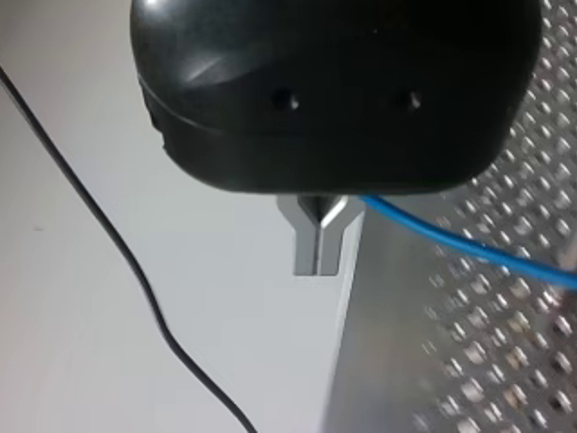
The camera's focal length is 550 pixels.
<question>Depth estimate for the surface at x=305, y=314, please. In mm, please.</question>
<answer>323 mm</answer>
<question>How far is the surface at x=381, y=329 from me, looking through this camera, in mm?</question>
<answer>303 mm</answer>
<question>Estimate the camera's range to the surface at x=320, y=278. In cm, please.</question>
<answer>33.3 cm</answer>
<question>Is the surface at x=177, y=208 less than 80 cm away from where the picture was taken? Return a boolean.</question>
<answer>True</answer>
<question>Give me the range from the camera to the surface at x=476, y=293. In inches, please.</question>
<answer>11.9 in</answer>
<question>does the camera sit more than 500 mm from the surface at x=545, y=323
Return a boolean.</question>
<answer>False</answer>
